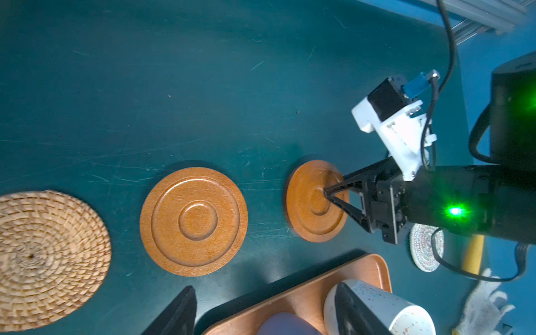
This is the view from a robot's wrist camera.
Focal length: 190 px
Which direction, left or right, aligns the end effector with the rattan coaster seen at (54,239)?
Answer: left
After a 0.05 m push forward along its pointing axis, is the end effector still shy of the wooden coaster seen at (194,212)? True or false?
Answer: True
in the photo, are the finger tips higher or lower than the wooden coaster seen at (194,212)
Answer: Lower
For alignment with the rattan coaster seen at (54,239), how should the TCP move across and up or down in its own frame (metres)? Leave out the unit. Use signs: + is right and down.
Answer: (-0.177, 0.023)
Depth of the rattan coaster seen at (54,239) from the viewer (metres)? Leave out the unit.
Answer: 0.159
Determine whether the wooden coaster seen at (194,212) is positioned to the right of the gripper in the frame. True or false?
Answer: False
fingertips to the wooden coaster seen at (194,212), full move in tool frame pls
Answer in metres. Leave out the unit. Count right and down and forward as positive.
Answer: (-0.073, 0.029, 0.106)
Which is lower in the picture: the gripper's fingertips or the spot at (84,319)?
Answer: The spot at (84,319)
